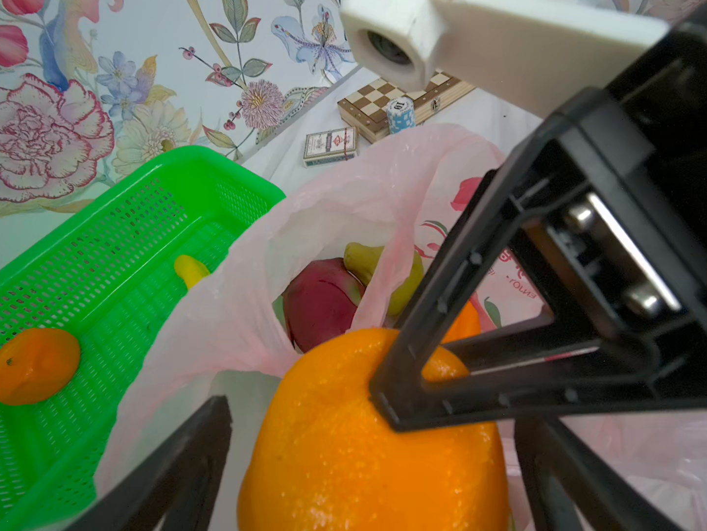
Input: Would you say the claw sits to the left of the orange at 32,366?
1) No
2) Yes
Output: 1) No
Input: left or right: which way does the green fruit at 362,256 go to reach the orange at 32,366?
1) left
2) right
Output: 1) left
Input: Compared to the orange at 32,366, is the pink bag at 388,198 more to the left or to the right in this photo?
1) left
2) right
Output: 2) right
